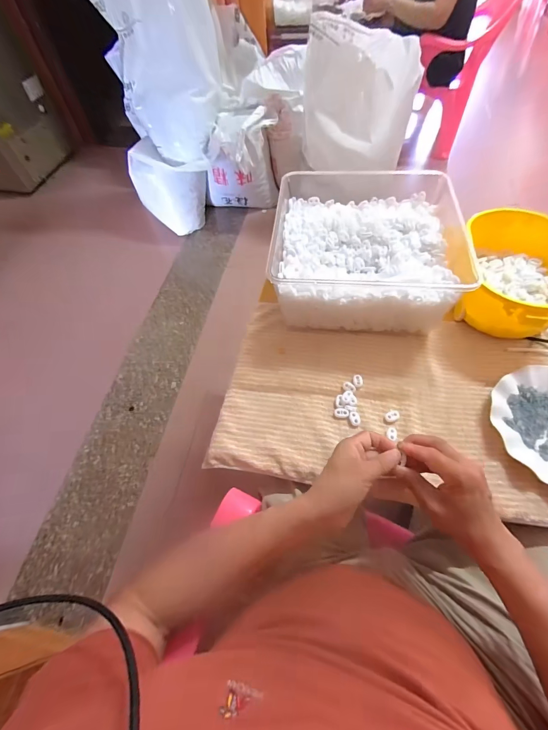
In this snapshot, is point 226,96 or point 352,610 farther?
point 226,96

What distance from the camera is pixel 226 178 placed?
1.514 m

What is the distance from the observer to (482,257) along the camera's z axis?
618 millimetres

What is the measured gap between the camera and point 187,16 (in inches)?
45.02

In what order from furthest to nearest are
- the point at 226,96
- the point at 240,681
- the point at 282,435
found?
1. the point at 226,96
2. the point at 282,435
3. the point at 240,681

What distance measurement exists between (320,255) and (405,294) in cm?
16.6

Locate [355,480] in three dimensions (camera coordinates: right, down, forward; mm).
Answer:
(93, 131, 369)

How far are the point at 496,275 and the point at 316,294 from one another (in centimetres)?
33.2

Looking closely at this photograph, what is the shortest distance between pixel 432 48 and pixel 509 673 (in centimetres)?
208.7

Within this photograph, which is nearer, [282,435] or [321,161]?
[282,435]

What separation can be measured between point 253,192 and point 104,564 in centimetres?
159.5

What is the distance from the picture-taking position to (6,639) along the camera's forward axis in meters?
0.714

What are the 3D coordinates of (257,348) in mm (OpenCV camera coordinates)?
(-29, -30, 583)

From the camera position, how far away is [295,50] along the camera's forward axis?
52.63 inches

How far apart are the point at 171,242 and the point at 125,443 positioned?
3.377 feet

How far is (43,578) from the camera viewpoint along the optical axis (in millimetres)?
832

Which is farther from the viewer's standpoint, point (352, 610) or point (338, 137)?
point (338, 137)

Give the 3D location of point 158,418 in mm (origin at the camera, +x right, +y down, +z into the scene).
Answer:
(-379, 177, 1064)

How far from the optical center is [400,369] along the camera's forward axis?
21.19 inches

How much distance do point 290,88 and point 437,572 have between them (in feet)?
5.813

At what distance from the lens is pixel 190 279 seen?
1.409 m

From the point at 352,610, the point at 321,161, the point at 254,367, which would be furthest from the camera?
the point at 321,161

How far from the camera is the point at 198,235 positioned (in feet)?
5.125
